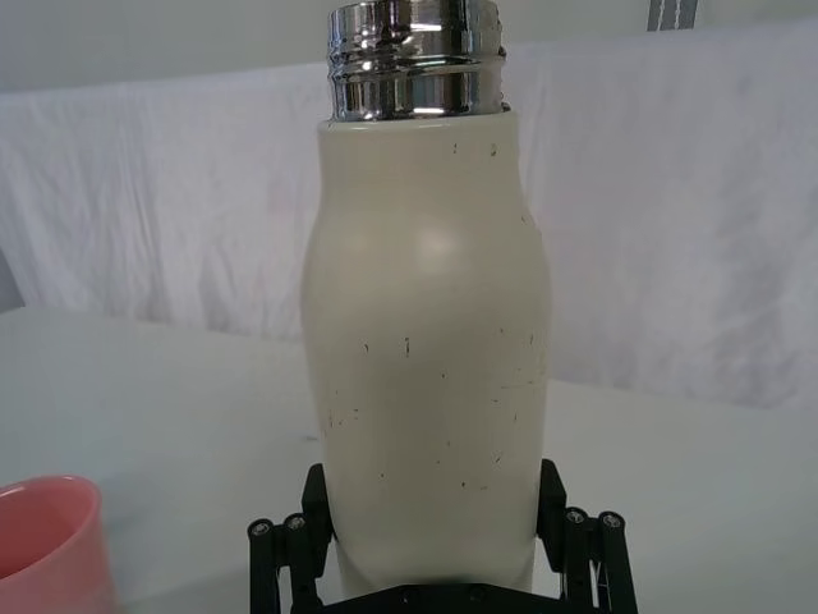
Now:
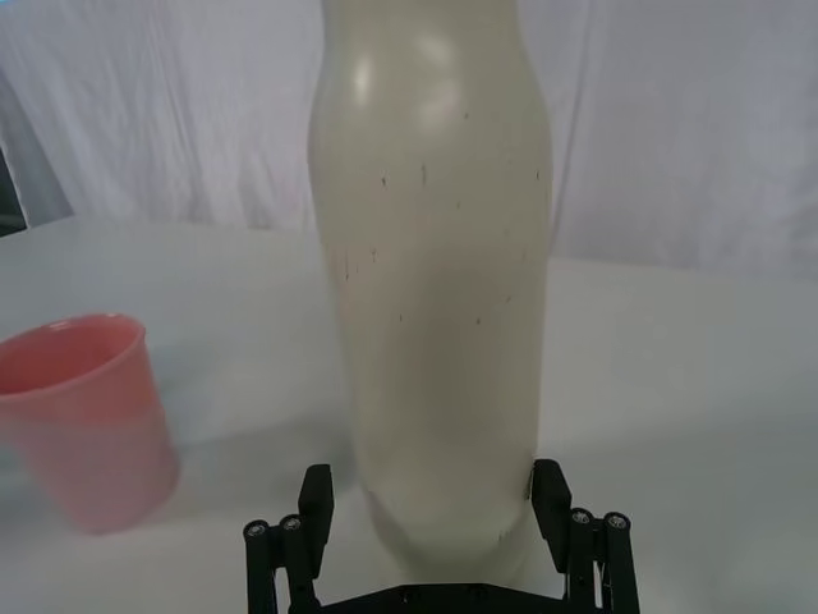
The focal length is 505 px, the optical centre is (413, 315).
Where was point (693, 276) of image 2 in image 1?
[633, 394]
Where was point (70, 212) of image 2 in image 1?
[20, 302]
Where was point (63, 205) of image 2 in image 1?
[13, 292]
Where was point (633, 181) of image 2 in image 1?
[576, 299]
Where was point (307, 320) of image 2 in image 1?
[265, 442]
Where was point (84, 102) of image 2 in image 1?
[46, 196]
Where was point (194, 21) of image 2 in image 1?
[165, 131]
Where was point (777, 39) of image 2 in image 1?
[691, 189]
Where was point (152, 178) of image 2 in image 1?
[111, 271]
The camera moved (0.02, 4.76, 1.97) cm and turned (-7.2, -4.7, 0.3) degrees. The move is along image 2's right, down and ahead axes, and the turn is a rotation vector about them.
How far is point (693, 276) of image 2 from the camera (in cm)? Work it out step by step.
Match in image 1: (633, 394)
Lens distortion: small
Without the rotation = (633, 394) rotated by (7.2, 4.7, -0.3) degrees = (682, 330)
Shift in y = 330 − 276 = 54 px
Pixels from centre = 330 − 315 = 15 px
Depth = (focal length × move down − pixels from centre × move ahead) / shift = (505 × 4.76 − 15 × 1.97) / 54 = (2403.8 − 29.55) / 54 = 2374.25 / 54 = 44.0 cm
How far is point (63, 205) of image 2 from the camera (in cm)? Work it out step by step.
Match in image 1: (13, 292)
Lens distortion: small
Without the rotation = (13, 292) rotated by (7.2, 4.7, -0.3) degrees = (72, 233)
Shift in y = 233 − 205 = 28 px
Pixels from centre = 233 − 315 = -82 px
Depth = (focal length × move down − pixels from centre × move ahead) / shift = (505 × 4.76 − (-82) × 1.97) / 28 = (2403.8 − (-161.54)) / 28 = 2565.34 / 28 = 91.6 cm
